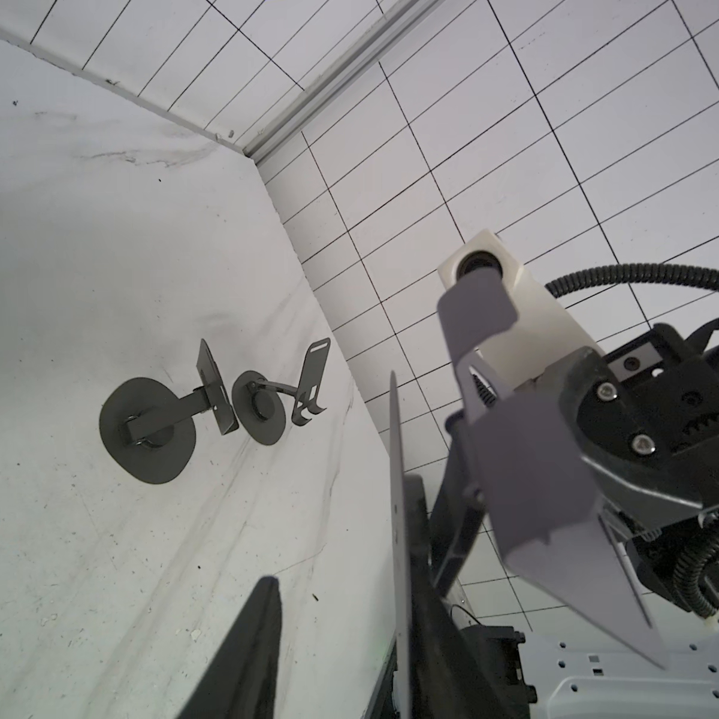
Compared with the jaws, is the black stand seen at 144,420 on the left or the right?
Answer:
Looks like left.
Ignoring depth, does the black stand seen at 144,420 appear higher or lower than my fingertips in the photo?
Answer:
The black stand seen at 144,420 is higher in the photo.
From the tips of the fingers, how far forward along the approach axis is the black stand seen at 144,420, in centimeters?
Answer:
Close to 20 centimeters.
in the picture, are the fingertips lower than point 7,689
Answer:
No.
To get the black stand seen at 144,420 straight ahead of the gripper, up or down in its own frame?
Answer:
The gripper should go down.
